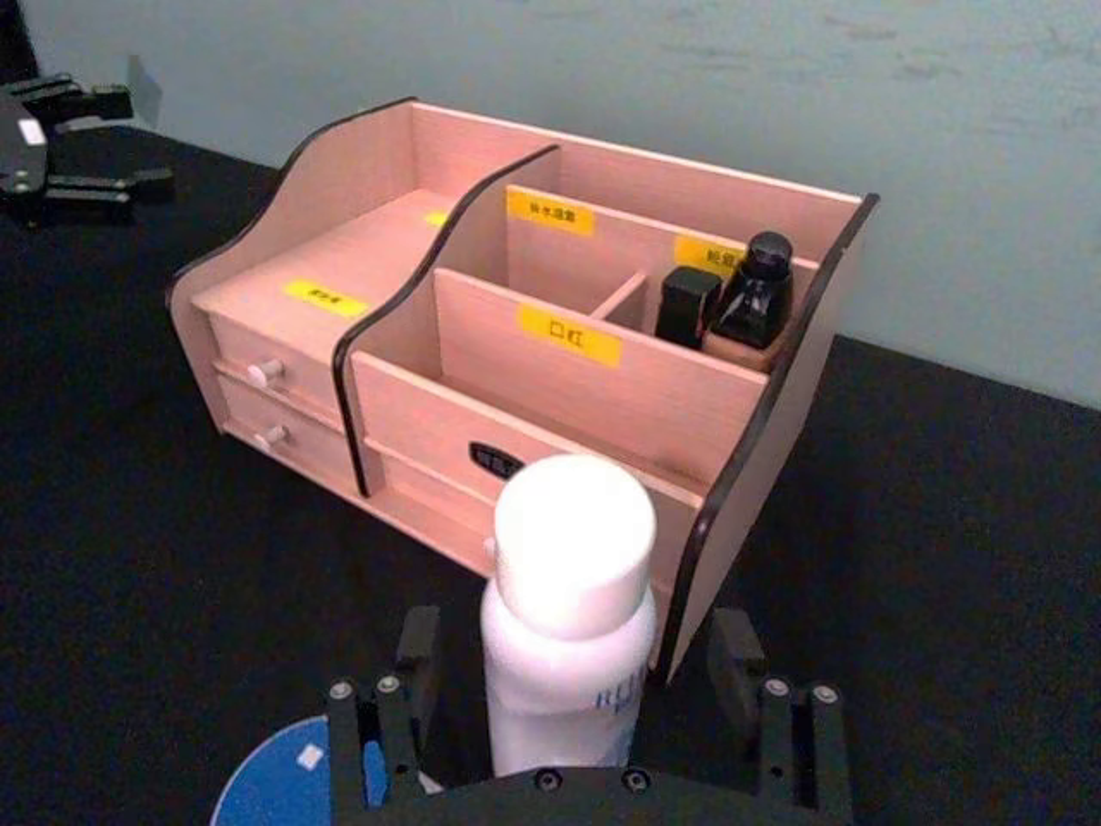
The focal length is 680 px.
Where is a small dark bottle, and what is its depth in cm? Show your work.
Position in the image: (754, 305)
Edges: (741, 342), (783, 236)
Apparent span = sqrt((783 - 741)**2 + (342 - 236)**2) = 114 px
Physical span ~ 4.2 cm
Depth = focal length * physical span / apparent span = 680 * 4.2 / 114 = 25.1 cm
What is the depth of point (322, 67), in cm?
59.4
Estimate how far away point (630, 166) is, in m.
0.35
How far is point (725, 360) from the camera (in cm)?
27.0
